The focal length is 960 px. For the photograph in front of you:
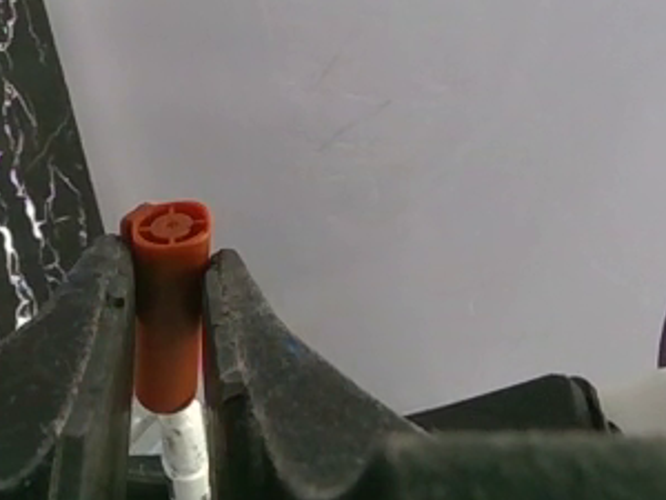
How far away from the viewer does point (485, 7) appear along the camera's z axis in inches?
24.31

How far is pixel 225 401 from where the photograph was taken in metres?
0.089

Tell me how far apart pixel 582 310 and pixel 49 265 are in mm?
359

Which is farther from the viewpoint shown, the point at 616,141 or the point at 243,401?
the point at 616,141

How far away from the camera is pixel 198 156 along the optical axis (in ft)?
2.347

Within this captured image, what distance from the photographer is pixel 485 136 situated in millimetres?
647

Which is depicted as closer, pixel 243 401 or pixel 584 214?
pixel 243 401

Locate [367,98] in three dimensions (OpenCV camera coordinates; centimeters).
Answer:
(2.2, -10.4, 66.2)

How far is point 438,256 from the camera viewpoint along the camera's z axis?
2.248 feet

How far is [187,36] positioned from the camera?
686 mm

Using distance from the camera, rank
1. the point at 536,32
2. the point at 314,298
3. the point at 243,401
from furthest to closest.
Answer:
the point at 314,298 → the point at 536,32 → the point at 243,401

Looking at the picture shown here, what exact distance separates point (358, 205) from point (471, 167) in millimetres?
84

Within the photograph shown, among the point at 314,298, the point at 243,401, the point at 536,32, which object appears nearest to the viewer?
the point at 243,401

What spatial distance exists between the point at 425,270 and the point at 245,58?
7.67 inches

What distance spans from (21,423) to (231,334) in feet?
0.099

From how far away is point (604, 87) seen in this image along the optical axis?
0.612 metres

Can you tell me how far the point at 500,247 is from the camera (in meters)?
0.670

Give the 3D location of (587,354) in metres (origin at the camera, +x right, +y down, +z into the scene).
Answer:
(0.164, 0.067, 0.677)

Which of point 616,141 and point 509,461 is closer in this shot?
point 509,461

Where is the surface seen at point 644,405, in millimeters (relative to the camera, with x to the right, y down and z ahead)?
(74, 37, 252)

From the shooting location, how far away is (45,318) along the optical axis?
0.357ft

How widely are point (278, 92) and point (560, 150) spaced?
0.192 meters
